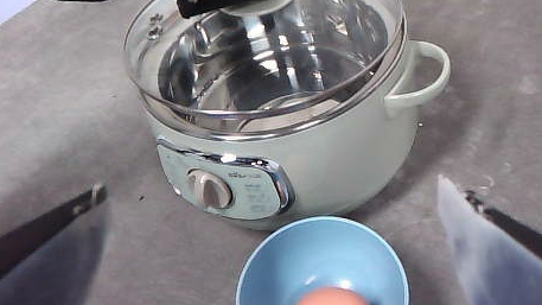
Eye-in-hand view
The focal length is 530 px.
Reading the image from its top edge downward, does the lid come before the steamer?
yes
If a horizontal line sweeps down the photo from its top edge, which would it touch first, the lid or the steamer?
the lid
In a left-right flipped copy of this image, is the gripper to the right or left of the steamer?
right
